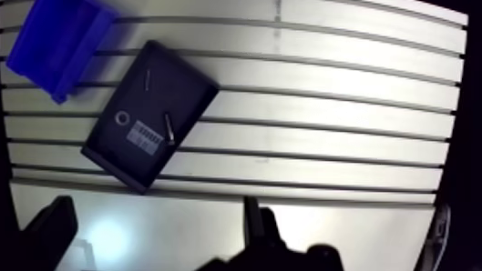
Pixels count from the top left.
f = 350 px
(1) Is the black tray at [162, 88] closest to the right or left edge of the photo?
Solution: left
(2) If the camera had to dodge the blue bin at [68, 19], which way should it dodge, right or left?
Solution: right
